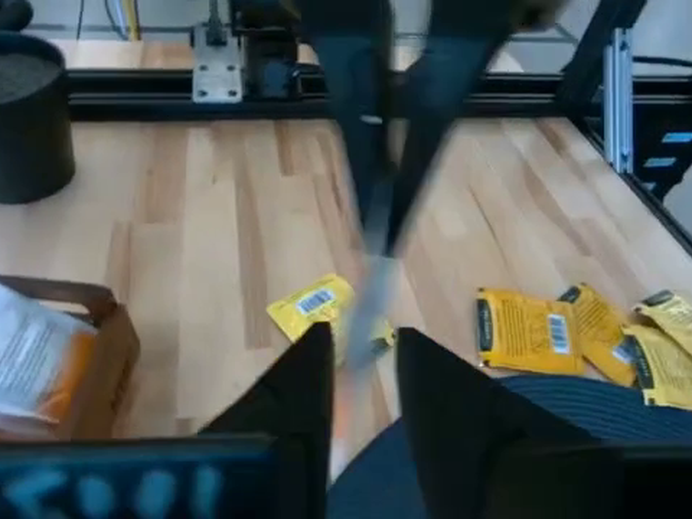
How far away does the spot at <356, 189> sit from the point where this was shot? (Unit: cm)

about 12.2 centimeters

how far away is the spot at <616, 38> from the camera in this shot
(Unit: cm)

about 50.9 centimeters

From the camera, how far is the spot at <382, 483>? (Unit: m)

about 0.267 meters

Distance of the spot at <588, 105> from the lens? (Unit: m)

about 0.567 meters

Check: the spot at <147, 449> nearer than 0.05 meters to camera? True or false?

true

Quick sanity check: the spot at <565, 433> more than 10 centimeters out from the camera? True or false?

false

